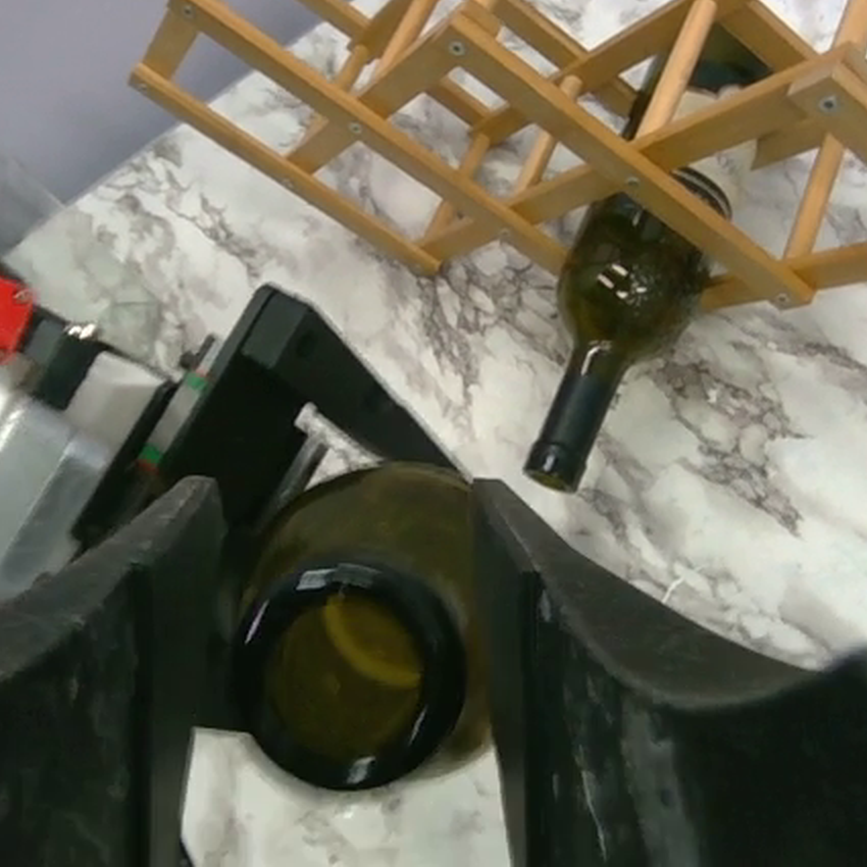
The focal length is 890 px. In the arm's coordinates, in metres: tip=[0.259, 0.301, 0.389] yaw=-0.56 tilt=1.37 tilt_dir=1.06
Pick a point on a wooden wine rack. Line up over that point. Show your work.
Wooden wine rack: pixel (823, 107)
Spot straight below the gripper: (560, 740)
Error right in the image ≈ 0.137 m
Error up in the image ≈ 0.190 m
Image right, in the arm's axes = (cos(yaw), sin(yaw)) = (cos(-0.56), sin(-0.56)) = (0.847, -0.531)
Image up, in the arm's axes = (-sin(yaw), cos(yaw)) = (0.531, 0.847)
Move = error right × image right + error up × image up = 0.137 × (0.847, -0.531) + 0.190 × (0.531, 0.847) = (0.217, 0.088) m
New position = tip + move = (0.259, 0.301) + (0.217, 0.088) = (0.476, 0.389) m
Length of the move = √(0.217² + 0.088²) = 0.234 m
Lined up before moving (within 0.02 m)? 0.234 ≥ 0.02, so no
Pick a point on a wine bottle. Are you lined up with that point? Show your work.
Wine bottle: pixel (384, 515)
Spot straight below the gripper: (560, 740)
Error right in the image ≈ -0.006 m
Error up in the image ≈ 0.012 m
Image right, in the arm's axes = (cos(yaw), sin(yaw)) = (cos(-0.56), sin(-0.56)) = (0.847, -0.531)
Image up, in the arm's axes = (-sin(yaw), cos(yaw)) = (0.531, 0.847)
Move = error right × image right + error up × image up = -0.006 × (0.847, -0.531) + 0.012 × (0.531, 0.847) = (0.001, 0.013) m
New position = tip + move = (0.259, 0.301) + (0.001, 0.013) = (0.260, 0.314) m
Length of the move = √(0.001² + 0.013²) = 0.013 m
Lined up (within 0.02 m)? 0.013 < 0.02, so yes
